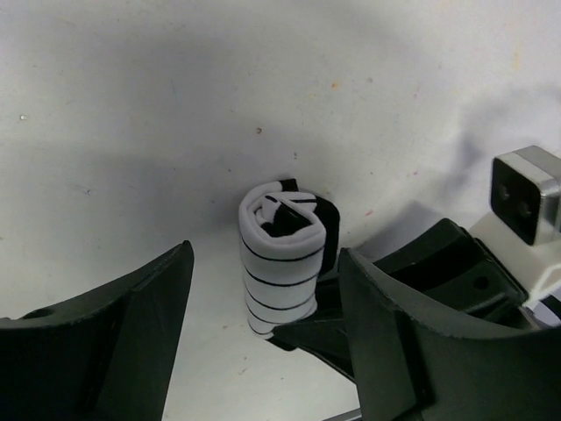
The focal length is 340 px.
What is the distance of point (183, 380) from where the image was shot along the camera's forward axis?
0.22 meters

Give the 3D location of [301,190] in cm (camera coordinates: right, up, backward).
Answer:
(1.2, 1.2, -18.9)

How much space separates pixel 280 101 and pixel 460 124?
0.14m

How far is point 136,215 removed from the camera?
0.493 feet

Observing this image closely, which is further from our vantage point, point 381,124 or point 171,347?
point 381,124

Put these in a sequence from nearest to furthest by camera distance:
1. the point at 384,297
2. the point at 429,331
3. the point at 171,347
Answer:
the point at 429,331
the point at 384,297
the point at 171,347

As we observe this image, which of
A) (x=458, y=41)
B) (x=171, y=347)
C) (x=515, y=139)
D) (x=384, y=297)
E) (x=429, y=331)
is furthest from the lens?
(x=515, y=139)

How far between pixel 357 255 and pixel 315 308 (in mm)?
75

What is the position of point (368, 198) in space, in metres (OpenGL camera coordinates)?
(0.057, 0.009, -0.219)

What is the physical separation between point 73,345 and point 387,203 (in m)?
0.20

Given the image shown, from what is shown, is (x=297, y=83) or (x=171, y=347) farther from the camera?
(x=297, y=83)

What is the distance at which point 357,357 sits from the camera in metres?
0.11

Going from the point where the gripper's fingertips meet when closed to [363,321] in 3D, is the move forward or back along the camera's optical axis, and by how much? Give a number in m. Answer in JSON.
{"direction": "back", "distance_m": 0.043}

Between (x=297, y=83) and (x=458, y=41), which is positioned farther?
(x=458, y=41)

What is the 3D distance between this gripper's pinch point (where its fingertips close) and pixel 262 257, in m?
0.004

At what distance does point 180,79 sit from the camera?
5.15 inches

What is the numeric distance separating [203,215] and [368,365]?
4.01 inches

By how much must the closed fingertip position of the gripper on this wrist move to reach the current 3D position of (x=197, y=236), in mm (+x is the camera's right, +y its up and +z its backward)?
(-35, 6, -22)

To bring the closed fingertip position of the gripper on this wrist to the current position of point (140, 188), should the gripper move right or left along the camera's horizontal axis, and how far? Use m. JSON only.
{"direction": "left", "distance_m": 0.053}

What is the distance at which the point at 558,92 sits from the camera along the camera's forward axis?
0.26 m

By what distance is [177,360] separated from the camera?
21.1cm

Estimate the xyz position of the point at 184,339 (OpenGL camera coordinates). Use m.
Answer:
(-0.057, -0.076, -0.205)

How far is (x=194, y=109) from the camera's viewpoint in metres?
0.14

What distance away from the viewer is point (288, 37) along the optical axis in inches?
5.60

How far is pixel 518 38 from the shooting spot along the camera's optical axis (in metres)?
0.21

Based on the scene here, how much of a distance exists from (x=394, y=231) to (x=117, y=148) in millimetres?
193

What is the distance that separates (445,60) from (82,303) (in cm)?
20.7
